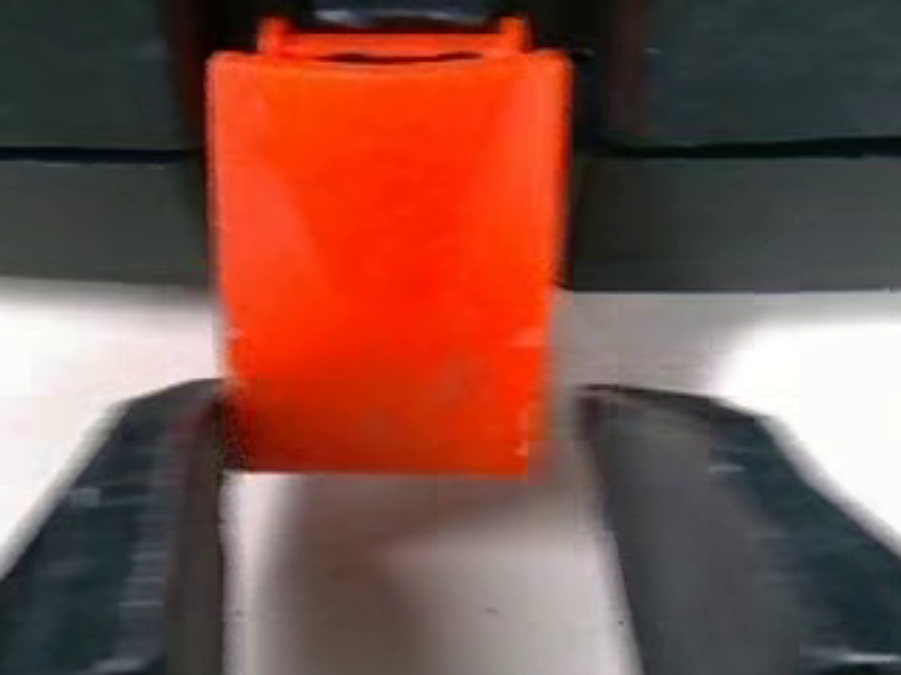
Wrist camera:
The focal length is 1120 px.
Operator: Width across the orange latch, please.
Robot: Approx. 0.028 meters.
